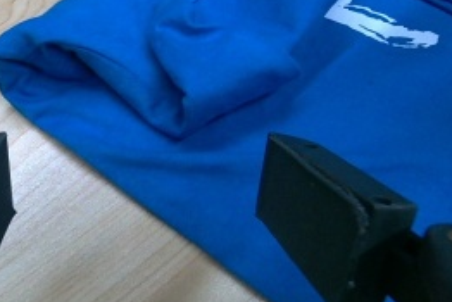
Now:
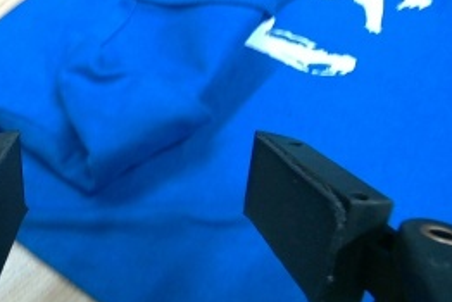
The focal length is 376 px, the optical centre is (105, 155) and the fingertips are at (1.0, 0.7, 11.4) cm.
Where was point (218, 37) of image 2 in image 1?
out of view
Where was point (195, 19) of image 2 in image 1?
out of view
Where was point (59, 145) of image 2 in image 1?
[149, 92]
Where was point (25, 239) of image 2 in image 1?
[115, 176]
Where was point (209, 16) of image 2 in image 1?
out of view
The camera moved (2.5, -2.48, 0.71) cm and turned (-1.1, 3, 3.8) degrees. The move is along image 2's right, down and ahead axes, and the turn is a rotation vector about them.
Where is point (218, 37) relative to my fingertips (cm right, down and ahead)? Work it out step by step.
Same point in image 1: out of view, so can't triangulate
Depth ≈ 14.2 cm
Right of the camera = (x − centre x) × depth ÷ focal length = (218 − 105) × 14.2 ÷ 376 = 4.3 cm
Down from the camera = (y − centre y) × depth ÷ focal length = (37 − 155) × 14.2 ÷ 376 = -4.5 cm
From the fingertips = (right, down, depth) − fingertips = (4.3, -4.5, 14.2) − (1.0, 0.7, 11.4) = (3.3, -5.2, 2.8) cm
If I closed now, would that point be between the fingertips? no
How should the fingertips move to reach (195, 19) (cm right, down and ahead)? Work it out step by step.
Same point in image 1: out of view, so can't triangulate
Depth ≈ 14.9 cm
Right of the camera = (x − centre x) × depth ÷ focal length = (195 − 105) × 14.9 ÷ 376 = 3.6 cm
Down from the camera = (y − centre y) × depth ÷ focal length = (19 − 155) × 14.9 ÷ 376 = -5.4 cm
From the fingertips = (right, down, depth) − fingertips = (3.6, -5.4, 14.9) − (1.0, 0.7, 11.4) = (2.6, -6.1, 3.5) cm
If I closed now, would that point be between the fingertips? no
